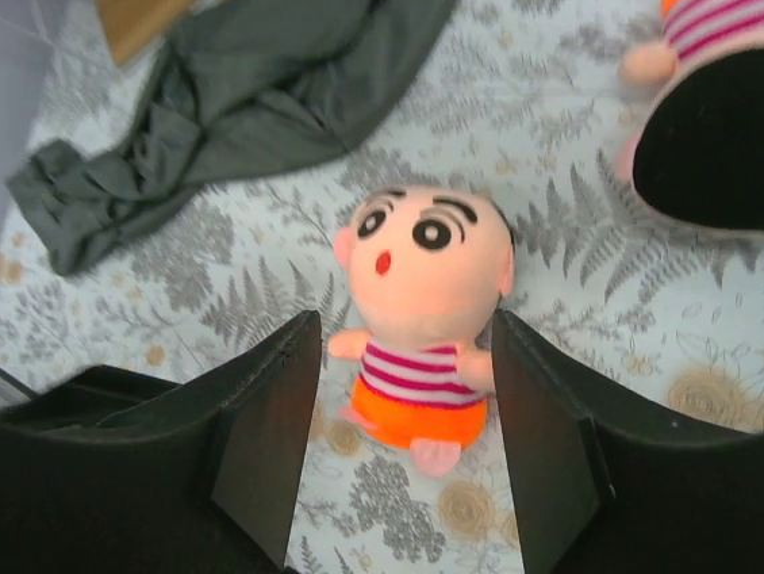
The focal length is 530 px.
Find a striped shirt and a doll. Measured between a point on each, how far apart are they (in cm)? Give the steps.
Striped shirt: at (404, 377), depth ≈ 31.9 cm
Doll: at (426, 255), depth ≈ 30.0 cm
Difference in the image plane ≈ 7.4 cm
Depth difference = 31.9 - 30.0 = 1.9 cm
Total distance = sqrt(difference in the image plane^2 + depth difference^2) = sqrt(7.4^2 + 1.9^2) = 7.6 cm
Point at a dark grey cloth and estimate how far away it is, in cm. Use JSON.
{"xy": [272, 83], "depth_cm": 44.7}
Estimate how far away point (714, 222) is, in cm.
26.7
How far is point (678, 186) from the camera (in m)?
0.27
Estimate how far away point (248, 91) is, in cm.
45.1
